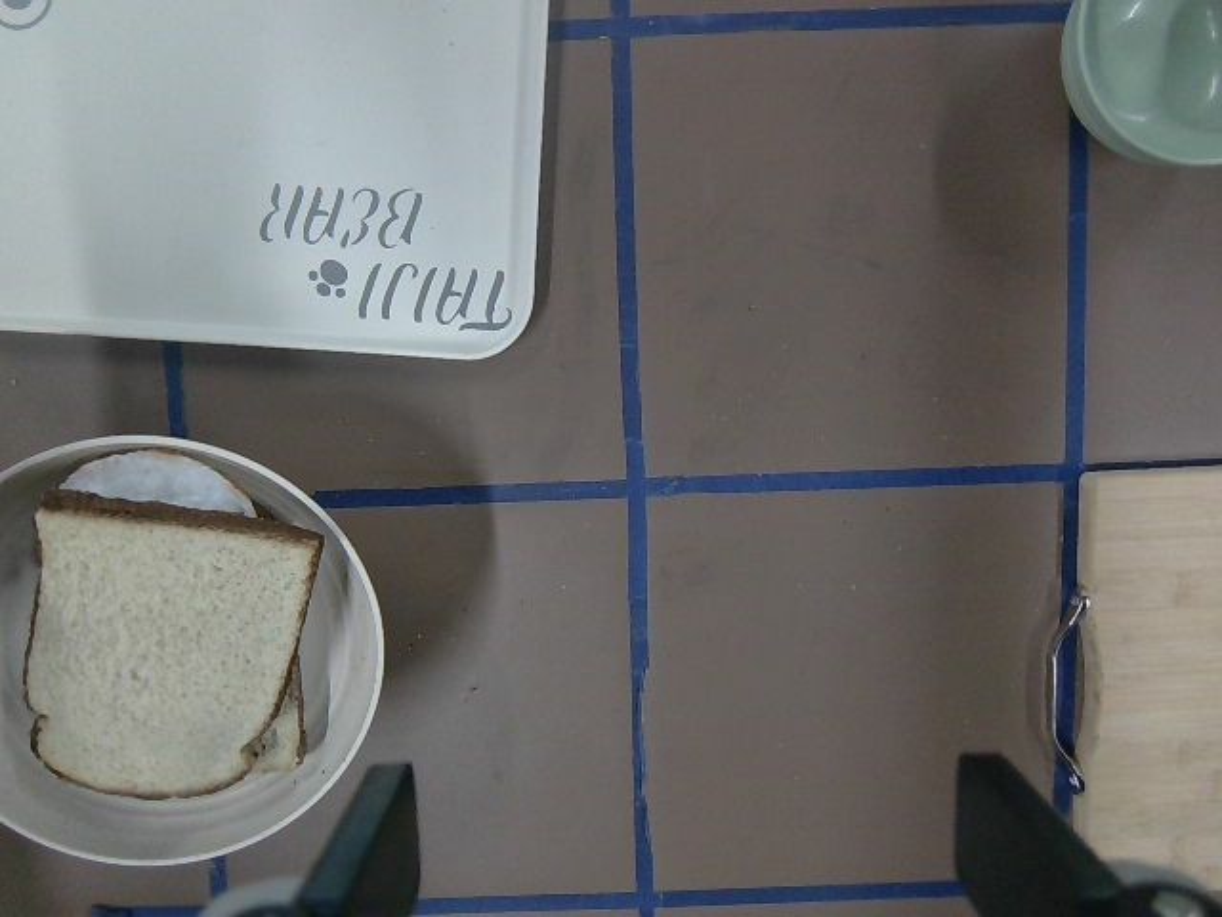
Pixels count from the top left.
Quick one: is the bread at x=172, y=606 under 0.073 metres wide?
no
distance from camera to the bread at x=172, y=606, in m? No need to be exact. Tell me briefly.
About 0.43 metres.
